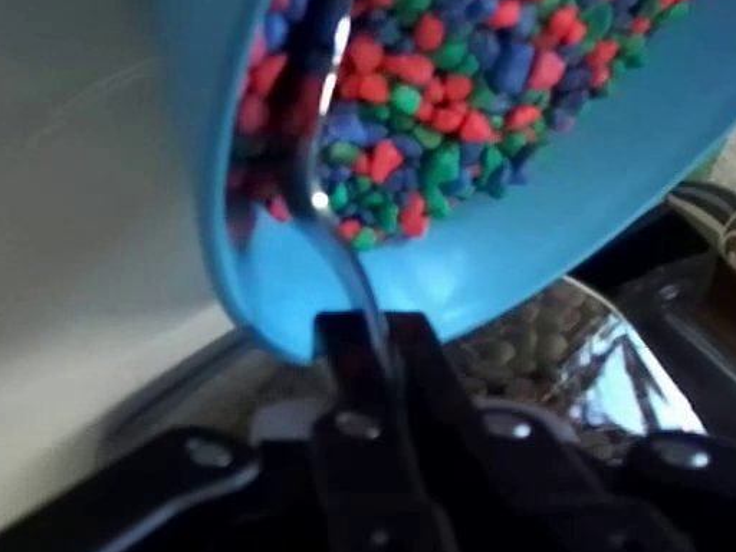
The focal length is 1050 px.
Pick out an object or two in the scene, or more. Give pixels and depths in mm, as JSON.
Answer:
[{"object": "metal spoon", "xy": [329, 81], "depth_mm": 174}]

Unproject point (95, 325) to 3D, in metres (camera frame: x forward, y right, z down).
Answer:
(0.262, -0.069, 0.013)

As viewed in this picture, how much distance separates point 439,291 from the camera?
233mm

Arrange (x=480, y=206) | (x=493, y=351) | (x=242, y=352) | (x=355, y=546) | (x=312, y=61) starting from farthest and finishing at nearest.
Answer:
(x=242, y=352), (x=493, y=351), (x=480, y=206), (x=312, y=61), (x=355, y=546)

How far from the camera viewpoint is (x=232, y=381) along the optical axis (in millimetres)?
298

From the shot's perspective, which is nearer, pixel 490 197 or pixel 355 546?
pixel 355 546

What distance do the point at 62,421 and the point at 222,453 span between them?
181 millimetres

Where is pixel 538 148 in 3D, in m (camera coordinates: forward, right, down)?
(0.245, 0.037, -0.028)

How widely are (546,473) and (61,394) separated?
0.596ft

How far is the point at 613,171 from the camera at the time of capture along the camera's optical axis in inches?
10.15

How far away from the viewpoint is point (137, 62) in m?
0.21

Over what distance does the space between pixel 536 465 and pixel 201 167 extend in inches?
2.20

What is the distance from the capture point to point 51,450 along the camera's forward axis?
29.0 centimetres

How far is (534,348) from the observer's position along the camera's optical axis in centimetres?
28.3

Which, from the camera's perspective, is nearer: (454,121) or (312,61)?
(312,61)

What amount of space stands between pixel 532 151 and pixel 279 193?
0.248 feet

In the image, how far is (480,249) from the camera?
243mm

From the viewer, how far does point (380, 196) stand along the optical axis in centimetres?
21.7
